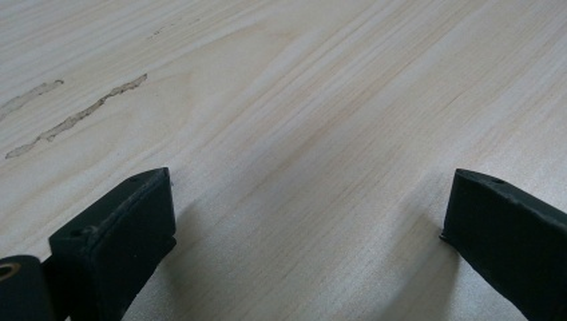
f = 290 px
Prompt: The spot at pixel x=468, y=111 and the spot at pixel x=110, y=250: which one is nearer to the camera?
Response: the spot at pixel x=110, y=250

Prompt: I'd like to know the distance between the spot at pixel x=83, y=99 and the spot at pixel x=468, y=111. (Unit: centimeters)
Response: 17.2 centimetres

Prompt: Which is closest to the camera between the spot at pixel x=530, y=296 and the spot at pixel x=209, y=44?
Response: the spot at pixel x=530, y=296

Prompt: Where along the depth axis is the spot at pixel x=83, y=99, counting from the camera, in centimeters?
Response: 13.1 centimetres

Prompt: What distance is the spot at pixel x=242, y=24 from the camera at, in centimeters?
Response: 15.2 centimetres

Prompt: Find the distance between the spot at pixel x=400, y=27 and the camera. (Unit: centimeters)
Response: 15.0 centimetres

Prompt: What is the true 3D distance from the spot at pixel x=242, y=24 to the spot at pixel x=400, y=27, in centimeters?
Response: 8.2 centimetres

